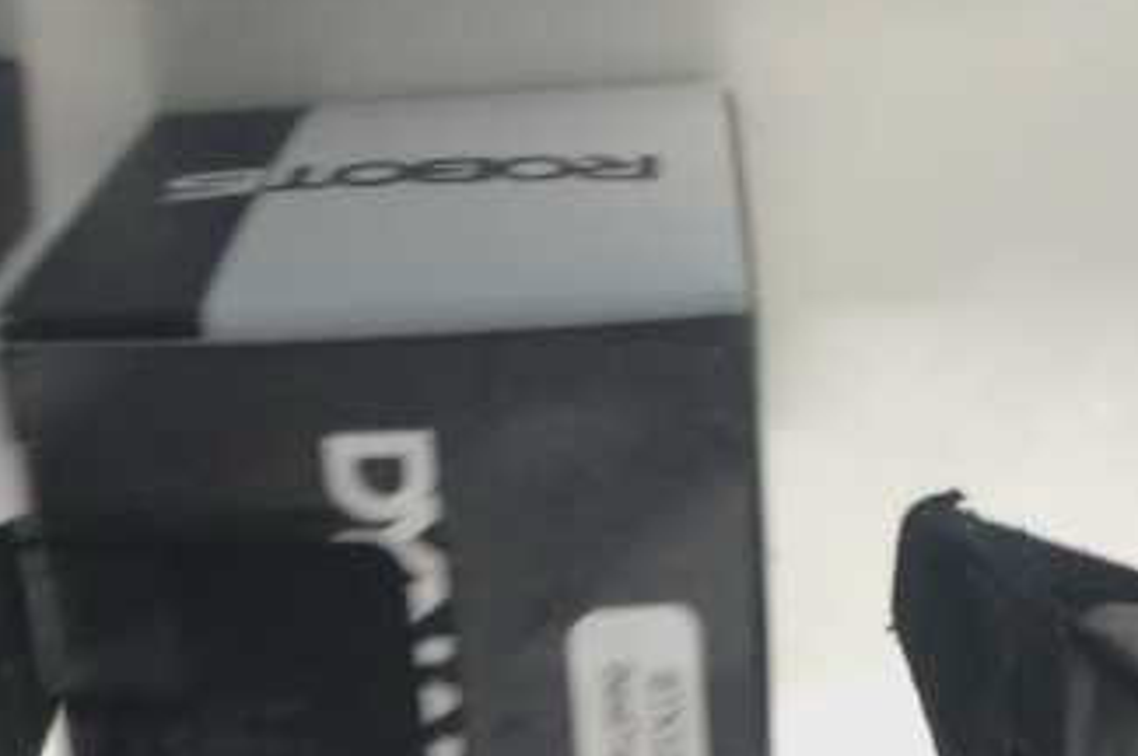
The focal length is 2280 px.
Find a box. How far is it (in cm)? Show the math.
Pixel: (383, 379)
Endpoints: (63, 618), (759, 582)
Size in the image = sqrt((759 - 63)^2 + (618 - 582)^2) = 697 px
Real size ≈ 4.4 cm
Distance from the camera = focal length * real size / size in the image = 2280 * 4.4 / 697 = 14.4 cm
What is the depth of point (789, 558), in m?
0.194
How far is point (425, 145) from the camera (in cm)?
16.6
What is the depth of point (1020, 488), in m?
0.189
